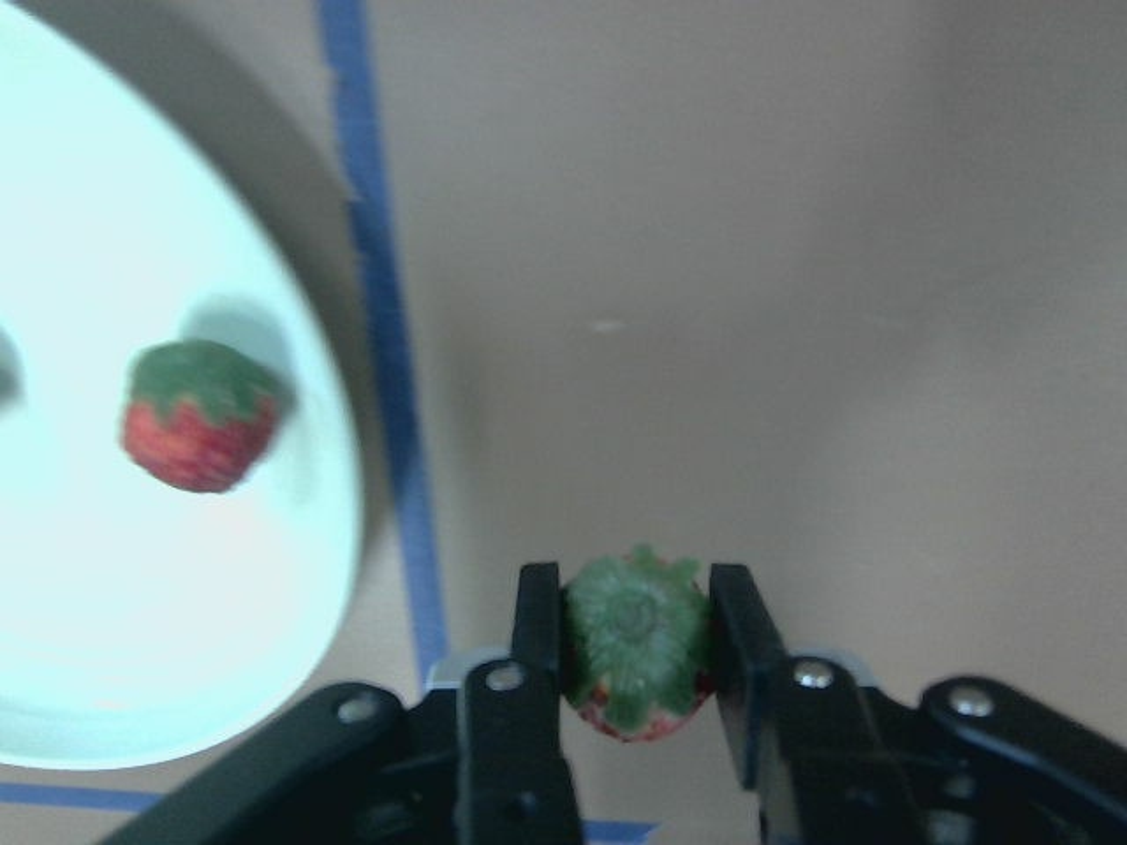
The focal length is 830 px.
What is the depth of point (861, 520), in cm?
19.8
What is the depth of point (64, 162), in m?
0.17
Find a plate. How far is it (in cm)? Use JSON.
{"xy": [166, 615], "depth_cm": 21.8}
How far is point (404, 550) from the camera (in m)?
0.21
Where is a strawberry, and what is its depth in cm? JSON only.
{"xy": [201, 414], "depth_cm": 16.7}
